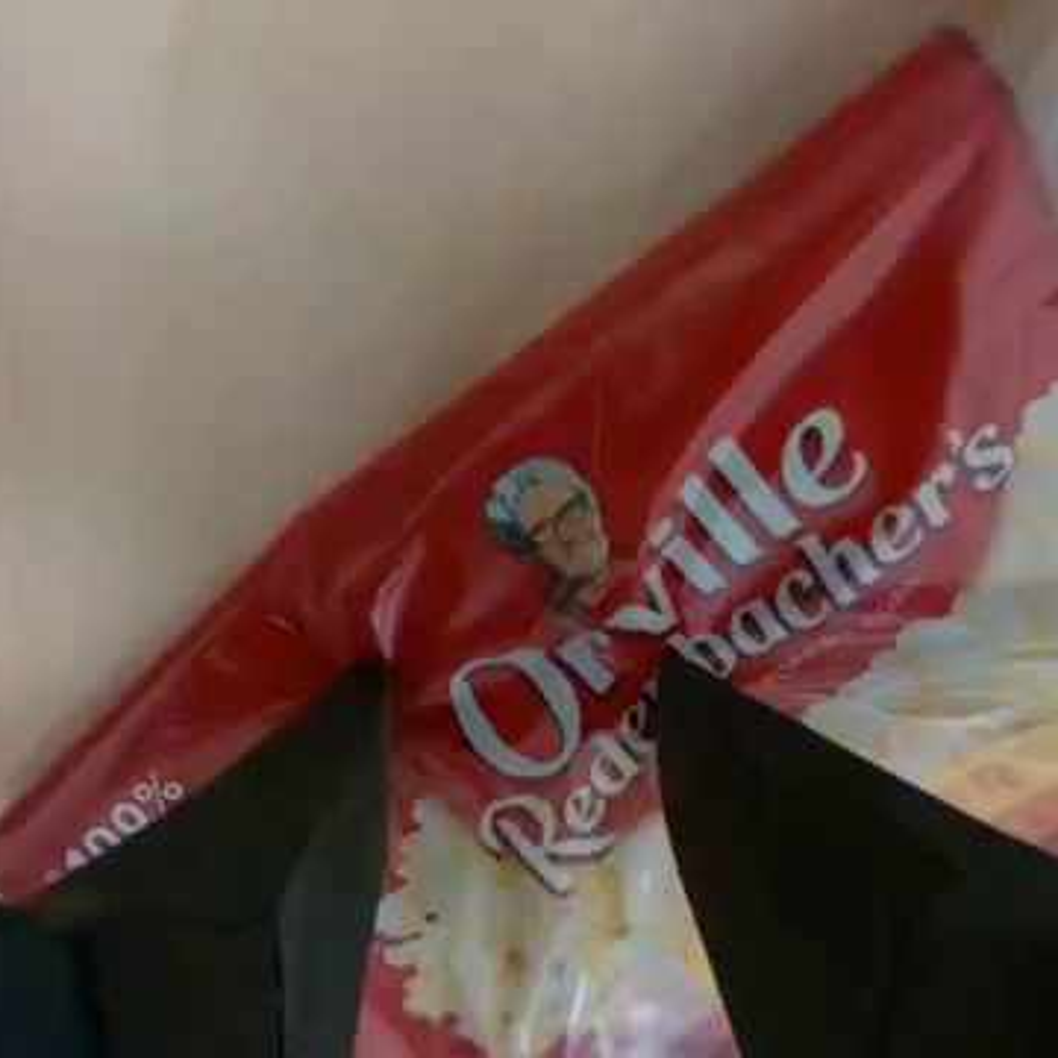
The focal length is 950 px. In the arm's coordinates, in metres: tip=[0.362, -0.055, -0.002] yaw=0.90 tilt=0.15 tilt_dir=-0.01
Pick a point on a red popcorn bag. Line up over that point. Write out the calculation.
Red popcorn bag: at (930, 456)
Spot straight below the gripper: (536, 695)
Gap right in the image ≈ 0.039 m
Gap up in the image ≈ 0.030 m
Image right, in the arm's axes = (cos(yaw), sin(yaw)) = (cos(0.90), sin(0.90)) = (0.622, 0.783)
Image up, in the arm's axes = (-sin(yaw), cos(yaw)) = (-0.783, 0.622)
Move = gap right × image right + gap up × image up = 0.039 × (0.622, 0.783) + 0.030 × (-0.783, 0.622) = (0.001, 0.049) m
Goal = tip + move = (0.362, -0.055) + (0.001, 0.049) = (0.363, -0.006) m
Distance to move = √(0.001² + 0.049²) = 0.049 m
Lined up before the move (within 0.02 m)? 0.049 ≥ 0.02, so no
